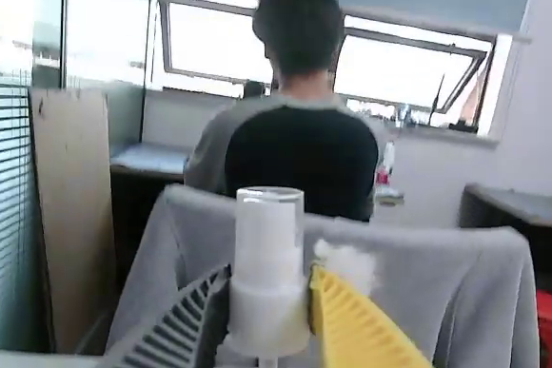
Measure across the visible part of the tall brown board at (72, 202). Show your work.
Actual size ~ 77.5 cm
Endpoints: (67, 90), (80, 340)
Size in the image = sqrt((80 - 67)**2 + (340 - 90)**2) = 250 px
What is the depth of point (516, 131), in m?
2.053
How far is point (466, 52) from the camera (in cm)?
205.4
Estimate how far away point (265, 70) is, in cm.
211.5
